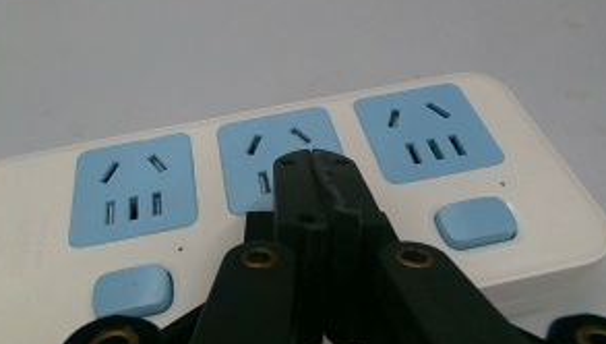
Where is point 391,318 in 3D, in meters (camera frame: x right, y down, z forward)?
(0.014, 0.023, 0.069)

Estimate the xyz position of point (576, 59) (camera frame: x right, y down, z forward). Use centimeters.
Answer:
(11.3, -4.6, 19.2)

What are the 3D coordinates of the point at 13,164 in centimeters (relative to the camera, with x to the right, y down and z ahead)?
(-8.8, -0.2, 13.1)

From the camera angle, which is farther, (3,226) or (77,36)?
(77,36)

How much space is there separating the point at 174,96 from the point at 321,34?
74 millimetres

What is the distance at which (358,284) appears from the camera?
81 mm

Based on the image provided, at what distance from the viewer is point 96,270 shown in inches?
4.25

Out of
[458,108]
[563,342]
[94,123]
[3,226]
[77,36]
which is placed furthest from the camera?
[77,36]

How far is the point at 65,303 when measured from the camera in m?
0.103

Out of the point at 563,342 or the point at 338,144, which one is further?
the point at 338,144

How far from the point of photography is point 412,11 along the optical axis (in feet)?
0.716

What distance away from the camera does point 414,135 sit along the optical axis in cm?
13.2

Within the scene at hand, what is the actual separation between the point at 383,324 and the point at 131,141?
95mm

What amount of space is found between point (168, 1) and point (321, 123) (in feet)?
0.480

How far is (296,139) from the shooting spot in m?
0.133

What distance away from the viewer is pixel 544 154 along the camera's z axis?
0.412 feet

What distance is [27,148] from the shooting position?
0.173 meters

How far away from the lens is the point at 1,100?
0.193 m

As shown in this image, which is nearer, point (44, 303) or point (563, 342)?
point (563, 342)

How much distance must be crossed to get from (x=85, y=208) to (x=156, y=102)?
0.255 feet

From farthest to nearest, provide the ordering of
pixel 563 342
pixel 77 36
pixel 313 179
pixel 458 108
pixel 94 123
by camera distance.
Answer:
pixel 77 36 → pixel 94 123 → pixel 458 108 → pixel 313 179 → pixel 563 342

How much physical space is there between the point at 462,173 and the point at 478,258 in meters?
0.025

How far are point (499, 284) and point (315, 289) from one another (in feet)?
0.165
